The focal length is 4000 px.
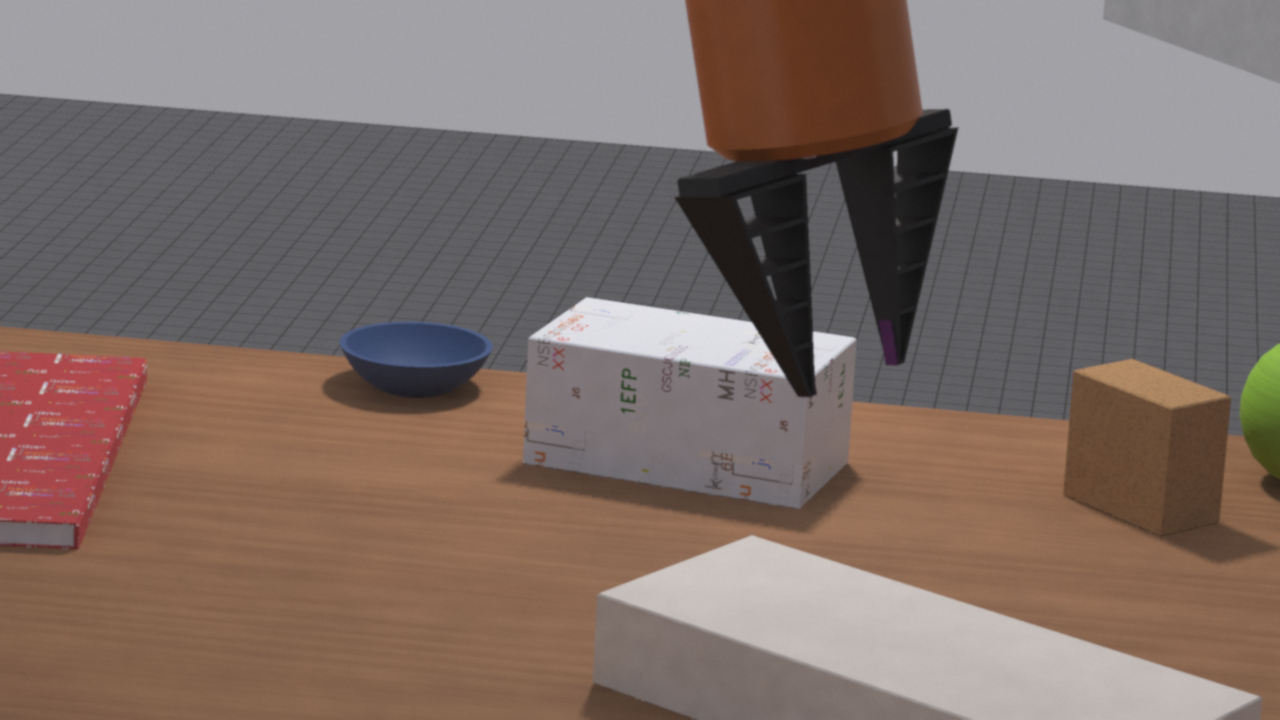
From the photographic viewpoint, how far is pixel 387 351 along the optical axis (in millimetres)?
2030

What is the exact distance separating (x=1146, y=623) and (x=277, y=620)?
37.6 cm

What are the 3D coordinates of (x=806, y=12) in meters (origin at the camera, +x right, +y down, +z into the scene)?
(0.051, -0.106, 1.216)

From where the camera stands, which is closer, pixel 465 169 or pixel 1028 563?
pixel 1028 563

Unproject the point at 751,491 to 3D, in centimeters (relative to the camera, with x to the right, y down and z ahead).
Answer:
(5.2, 6.1, 186.7)

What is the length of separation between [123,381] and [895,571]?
0.41 meters

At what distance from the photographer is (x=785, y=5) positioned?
121.6 centimetres

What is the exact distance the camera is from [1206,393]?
1.85 metres

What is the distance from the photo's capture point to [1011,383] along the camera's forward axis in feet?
16.89

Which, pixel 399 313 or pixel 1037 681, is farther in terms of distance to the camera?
pixel 399 313

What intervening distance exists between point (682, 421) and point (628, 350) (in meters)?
0.04

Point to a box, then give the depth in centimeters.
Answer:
[1147,446], 184.7 centimeters

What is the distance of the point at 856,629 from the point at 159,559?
0.34 meters

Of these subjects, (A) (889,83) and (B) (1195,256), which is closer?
(A) (889,83)

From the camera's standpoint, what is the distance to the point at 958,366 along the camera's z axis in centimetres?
520.9

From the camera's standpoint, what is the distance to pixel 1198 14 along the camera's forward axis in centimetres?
705.2

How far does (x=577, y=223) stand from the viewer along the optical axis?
579.0 cm

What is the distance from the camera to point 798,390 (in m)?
1.26
